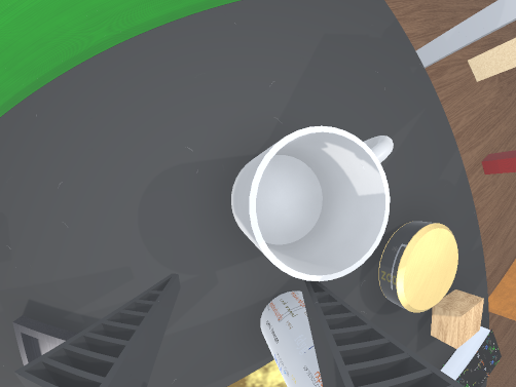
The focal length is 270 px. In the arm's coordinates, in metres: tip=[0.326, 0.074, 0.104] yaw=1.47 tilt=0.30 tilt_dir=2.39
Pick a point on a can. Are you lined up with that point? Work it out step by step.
Can: at (418, 265)
Where the gripper would land: (230, 258)
Offset right in the image ≈ 0.152 m
Offset up in the image ≈ -0.015 m
Image right, in the arm's axes = (cos(yaw), sin(yaw)) = (cos(1.47), sin(1.47)) = (0.101, 0.995)
Image up, in the arm's axes = (-sin(yaw), cos(yaw)) = (-0.995, 0.101)
Move = offset right × image right + offset up × image up = 0.152 × (0.101, 0.995) + (-0.015) × (-0.995, 0.101) = (0.030, 0.150) m
Target = tip + move = (0.326, 0.074) + (0.030, 0.150) = (0.356, 0.224) m
Distance to move = √(0.030² + 0.150²) = 0.153 m
Lined up (within 0.02 m)? 0.153 ≥ 0.02, so no
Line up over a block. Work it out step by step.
Block: at (456, 317)
Where the gripper would land: (230, 258)
Offset right in the image ≈ 0.222 m
Offset up in the image ≈ -0.085 m
Image right, in the arm's axes = (cos(yaw), sin(yaw)) = (cos(1.47), sin(1.47)) = (0.101, 0.995)
Image up, in the arm's axes = (-sin(yaw), cos(yaw)) = (-0.995, 0.101)
Move = offset right × image right + offset up × image up = 0.222 × (0.101, 0.995) + (-0.085) × (-0.995, 0.101) = (0.107, 0.212) m
Target = tip + move = (0.326, 0.074) + (0.107, 0.212) = (0.433, 0.286) m
Distance to move = √(0.107² + 0.212²) = 0.237 m
Lined up already (within 0.02 m)? 0.237 ≥ 0.02, so no
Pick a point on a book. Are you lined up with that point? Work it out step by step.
Book: at (468, 372)
Where the gripper would land: (230, 258)
Offset right in the image ≈ 0.297 m
Offset up in the image ≈ -0.201 m
Image right, in the arm's axes = (cos(yaw), sin(yaw)) = (cos(1.47), sin(1.47)) = (0.101, 0.995)
Image up, in the arm's axes = (-sin(yaw), cos(yaw)) = (-0.995, 0.101)
Move = offset right × image right + offset up × image up = 0.297 × (0.101, 0.995) + (-0.201) × (-0.995, 0.101) = (0.230, 0.275) m
Target = tip + move = (0.326, 0.074) + (0.230, 0.275) = (0.556, 0.349) m
Distance to move = √(0.230² + 0.275²) = 0.359 m
Lined up (within 0.02 m)? 0.359 ≥ 0.02, so no
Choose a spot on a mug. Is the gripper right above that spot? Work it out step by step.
Mug: at (316, 201)
Where the gripper would land: (230, 258)
Offset right in the image ≈ 0.067 m
Offset up in the image ≈ 0.042 m
Image right, in the arm's axes = (cos(yaw), sin(yaw)) = (cos(1.47), sin(1.47)) = (0.101, 0.995)
Image up, in the arm's axes = (-sin(yaw), cos(yaw)) = (-0.995, 0.101)
Move = offset right × image right + offset up × image up = 0.067 × (0.101, 0.995) + 0.042 × (-0.995, 0.101) = (-0.035, 0.071) m
Target = tip + move = (0.326, 0.074) + (-0.035, 0.071) = (0.291, 0.145) m
Distance to move = √((-0.035)² + 0.071²) = 0.079 m
Lined up (within 0.02 m)? 0.079 ≥ 0.02, so no
